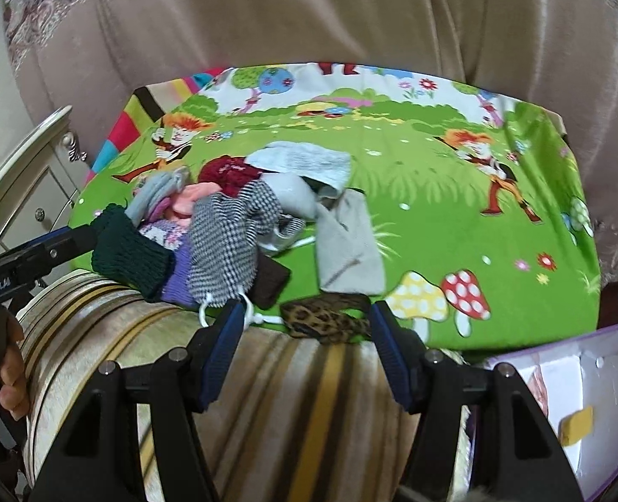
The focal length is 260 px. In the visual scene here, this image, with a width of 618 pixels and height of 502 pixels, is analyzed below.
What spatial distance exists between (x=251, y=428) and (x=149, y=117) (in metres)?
0.570

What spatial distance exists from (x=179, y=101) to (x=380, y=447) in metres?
0.693

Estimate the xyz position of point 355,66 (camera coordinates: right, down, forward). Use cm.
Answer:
(11.9, -45.8, 52.6)

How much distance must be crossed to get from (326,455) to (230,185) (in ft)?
0.970

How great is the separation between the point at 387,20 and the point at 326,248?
0.547 metres

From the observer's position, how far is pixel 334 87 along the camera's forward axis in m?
0.553

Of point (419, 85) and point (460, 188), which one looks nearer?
point (460, 188)

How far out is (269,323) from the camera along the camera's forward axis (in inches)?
8.77

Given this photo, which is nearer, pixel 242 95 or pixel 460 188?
pixel 460 188

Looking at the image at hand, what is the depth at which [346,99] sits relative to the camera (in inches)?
20.77

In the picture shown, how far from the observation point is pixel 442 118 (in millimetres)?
455

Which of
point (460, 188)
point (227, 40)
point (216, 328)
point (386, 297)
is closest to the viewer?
point (216, 328)

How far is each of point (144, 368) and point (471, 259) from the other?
29.4 cm

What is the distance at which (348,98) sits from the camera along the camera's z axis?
52.9 centimetres

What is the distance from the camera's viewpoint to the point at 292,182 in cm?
24.7

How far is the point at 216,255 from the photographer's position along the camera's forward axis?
7.63 inches

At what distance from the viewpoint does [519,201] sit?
0.964 feet

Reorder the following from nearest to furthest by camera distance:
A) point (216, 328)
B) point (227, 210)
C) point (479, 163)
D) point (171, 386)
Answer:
point (171, 386) < point (216, 328) < point (227, 210) < point (479, 163)

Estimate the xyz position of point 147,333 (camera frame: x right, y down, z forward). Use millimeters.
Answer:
(-122, 65, 165)

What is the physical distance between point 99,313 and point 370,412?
225mm

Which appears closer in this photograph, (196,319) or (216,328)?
(216,328)

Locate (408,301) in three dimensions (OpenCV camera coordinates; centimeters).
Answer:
(9.2, 4.8, 22.7)

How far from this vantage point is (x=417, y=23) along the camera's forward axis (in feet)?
1.223
